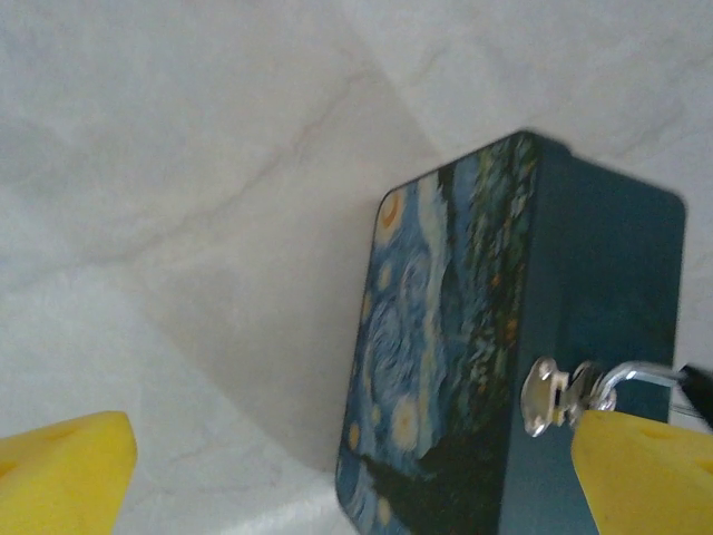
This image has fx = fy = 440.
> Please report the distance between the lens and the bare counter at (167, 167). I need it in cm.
23 cm.
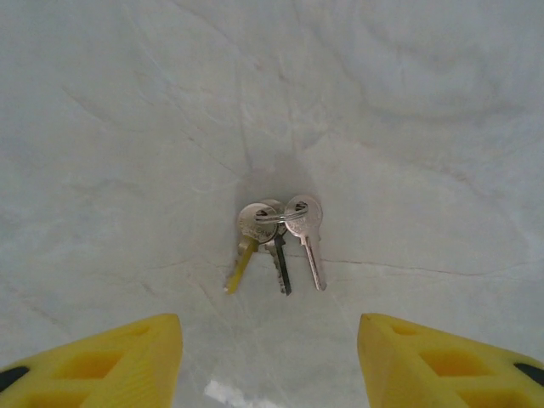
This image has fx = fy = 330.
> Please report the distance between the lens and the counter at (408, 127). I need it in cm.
13 cm.
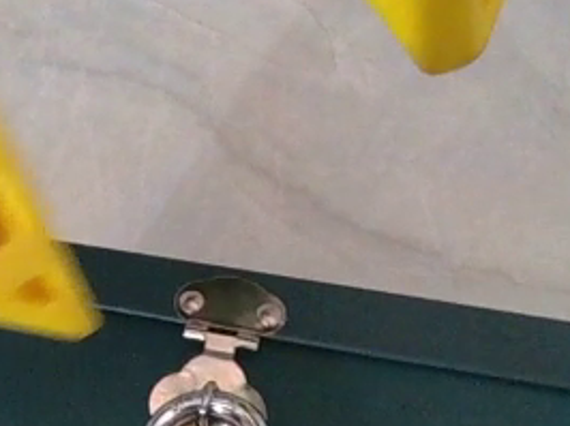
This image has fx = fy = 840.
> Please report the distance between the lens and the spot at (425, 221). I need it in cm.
35 cm.
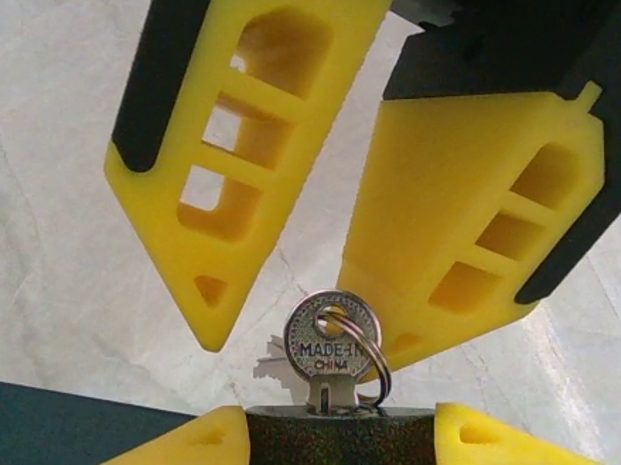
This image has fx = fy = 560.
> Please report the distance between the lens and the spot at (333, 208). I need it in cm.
29 cm.
